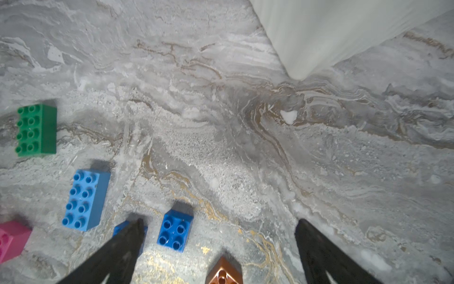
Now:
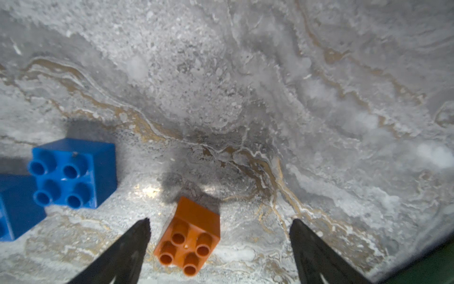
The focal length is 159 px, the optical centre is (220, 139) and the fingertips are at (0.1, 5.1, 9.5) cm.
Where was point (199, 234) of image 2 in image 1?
[232, 282]
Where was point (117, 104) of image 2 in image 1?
[200, 197]
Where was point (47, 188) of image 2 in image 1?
[165, 236]
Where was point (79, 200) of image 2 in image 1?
[179, 246]
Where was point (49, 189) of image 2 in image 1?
[165, 236]
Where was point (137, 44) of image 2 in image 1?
[216, 173]
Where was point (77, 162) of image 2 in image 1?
[183, 225]
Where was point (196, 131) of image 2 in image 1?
[236, 218]
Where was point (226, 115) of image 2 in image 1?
[252, 212]
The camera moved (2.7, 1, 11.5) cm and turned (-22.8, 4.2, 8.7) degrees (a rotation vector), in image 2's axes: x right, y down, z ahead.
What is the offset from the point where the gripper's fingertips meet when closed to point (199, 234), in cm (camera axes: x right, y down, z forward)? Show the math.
Match in image 1: (232, 282)
Lens distortion: small, but non-square pixels can throw off triangulation
Depth by eye ≈ 9.6 cm
Right of the camera ≈ -1.2 cm
Down from the camera ≈ 5.4 cm
From the fingertips = (right, down, depth) - fingertips = (-1.2, 5.4, 9.6) - (0.1, 5.1, 9.5) = (-1.3, 0.3, 0.1) cm
Between the fingers? yes
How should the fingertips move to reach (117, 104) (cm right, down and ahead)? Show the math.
Match in image 1: (200, 197)
Lens distortion: small
Corrected for the turn = (200, 197) rotated by (22.8, -4.2, -8.7) degrees = (193, 135)
Parallax in x = 193 - 117 = 76 px
Pixels from centre = 193 - 220 = -27 px
Depth = (focal length · move right - pixels from centre · move ahead) / parallax = (159 · 2.7 - (-27) · 11.5) / 76 = (429.3 - (-310.5)) / 76 = 739.8 / 76 = 9.7 cm
Right of the camera = (x - centre x) · depth / focal length = (117 - 220) · 9.7 / 159 = -6.3 cm
Down from the camera = (y - centre y) · depth / focal length = (104 - 139) · 9.7 / 159 = -2.1 cm
From the fingertips = (right, down, depth) - fingertips = (-6.3, -2.1, 9.7) - (0.1, 5.1, 9.5) = (-6.4, -7.2, 0.2) cm
Between the fingers? no
